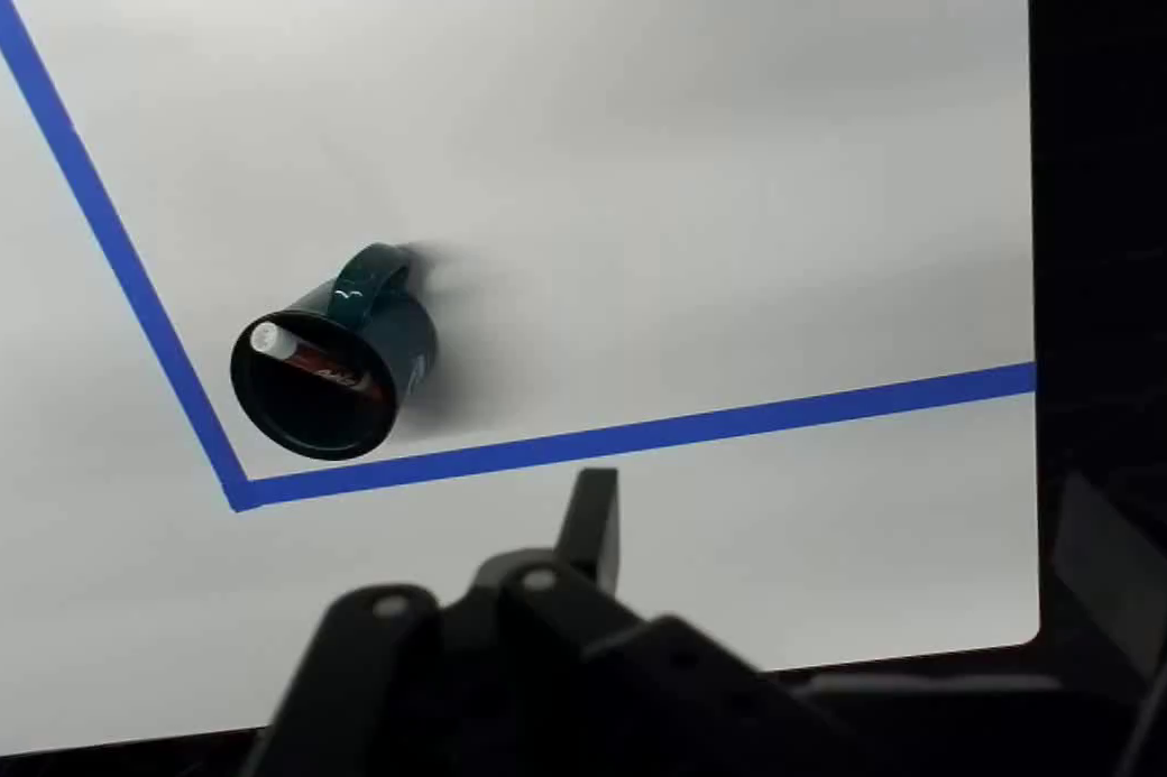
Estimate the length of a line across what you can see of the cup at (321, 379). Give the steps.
Actual size: about 12.9 cm
Edge pixels: (255, 423), (426, 311)
Size in the image = sqrt((426 - 255)^2 + (423 - 311)^2) = 204 px
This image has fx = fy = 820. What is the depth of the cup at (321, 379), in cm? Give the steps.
Distance = focal length * actual size / size in the image = 820 * 12.9 / 204 = 51.9 cm
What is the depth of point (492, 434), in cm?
62.8
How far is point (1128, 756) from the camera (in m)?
0.076
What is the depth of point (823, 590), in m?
0.678
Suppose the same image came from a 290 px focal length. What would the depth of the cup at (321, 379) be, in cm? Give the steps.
Distance = focal length * actual size / size in the image = 290 * 12.9 / 204 = 18.3 cm
